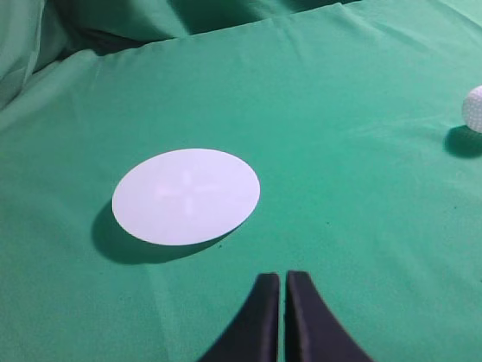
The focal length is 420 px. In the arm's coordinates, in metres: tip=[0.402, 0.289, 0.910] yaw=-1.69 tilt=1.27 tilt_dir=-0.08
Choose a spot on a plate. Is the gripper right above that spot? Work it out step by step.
Plate: pixel (186, 197)
Going straight down, the gripper lands: below the image
Gap right in the image ~ -0.094 m
Gap up in the image ~ 0.195 m
Image right, in the arm's axes = (cos(yaw), sin(yaw)) = (cos(-1.69), sin(-1.69)) = (-0.119, -0.993)
Image up, in the arm's axes = (-sin(yaw), cos(yaw)) = (0.993, -0.119)
Move = gap right * image right + gap up * image up = -0.094 * (-0.119, -0.993) + 0.195 * (0.993, -0.119) = (0.205, 0.070) m
Goal = tip + move = (0.402, 0.289) + (0.205, 0.070) = (0.607, 0.359) m
Length of the move = sqrt(0.205**2 + 0.070**2) = 0.217 m
Lined up (within 0.02 m)? 0.217 >= 0.02, so no
